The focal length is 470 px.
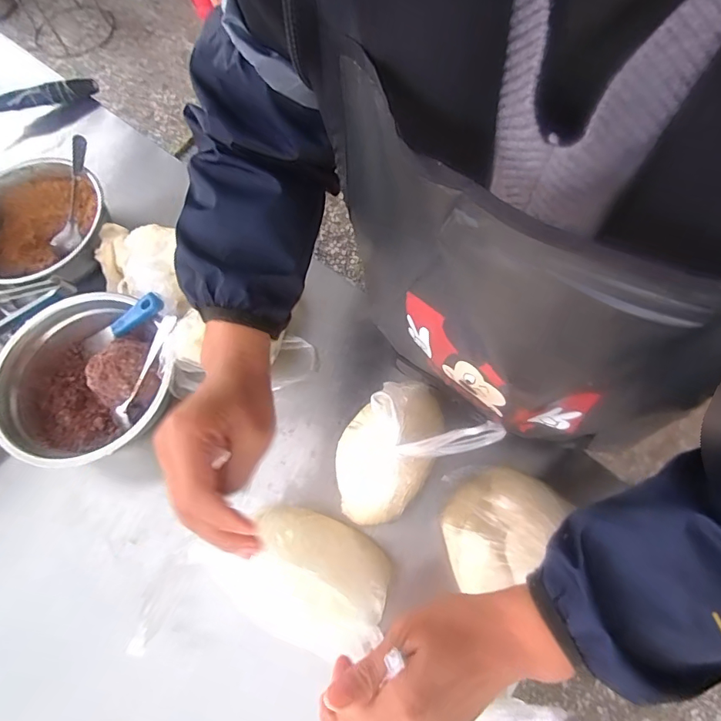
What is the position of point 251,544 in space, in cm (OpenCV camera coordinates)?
(-6.4, 11.1, 29.0)

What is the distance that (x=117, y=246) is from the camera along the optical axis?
59.6 cm

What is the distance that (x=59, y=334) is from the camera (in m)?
0.58

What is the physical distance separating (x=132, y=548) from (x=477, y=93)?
54.0 centimetres

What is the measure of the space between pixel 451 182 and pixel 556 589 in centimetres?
22.0

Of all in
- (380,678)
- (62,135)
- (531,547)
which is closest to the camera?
(380,678)

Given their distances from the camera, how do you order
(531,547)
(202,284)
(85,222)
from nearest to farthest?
(202,284) → (531,547) → (85,222)

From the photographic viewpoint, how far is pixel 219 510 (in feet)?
0.89

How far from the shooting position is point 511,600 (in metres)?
0.26

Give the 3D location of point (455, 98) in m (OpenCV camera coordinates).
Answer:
(0.042, -0.113, 0.198)

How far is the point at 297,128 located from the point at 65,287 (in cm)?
41.0

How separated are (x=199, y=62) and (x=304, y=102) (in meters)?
0.09

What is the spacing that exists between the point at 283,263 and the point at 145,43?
89.81 inches

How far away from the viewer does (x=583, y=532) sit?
0.25 m

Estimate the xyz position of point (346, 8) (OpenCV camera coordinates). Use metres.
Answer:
(-0.005, -0.150, 0.201)

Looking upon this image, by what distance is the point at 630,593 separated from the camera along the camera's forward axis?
0.759ft

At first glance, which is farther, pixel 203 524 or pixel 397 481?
pixel 397 481

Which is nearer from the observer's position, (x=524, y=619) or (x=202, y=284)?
(x=524, y=619)

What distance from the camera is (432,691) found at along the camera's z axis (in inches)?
9.53

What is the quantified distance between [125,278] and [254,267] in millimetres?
330

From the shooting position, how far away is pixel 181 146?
6.050 feet

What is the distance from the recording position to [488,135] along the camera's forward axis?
202mm

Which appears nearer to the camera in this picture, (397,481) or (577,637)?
(577,637)
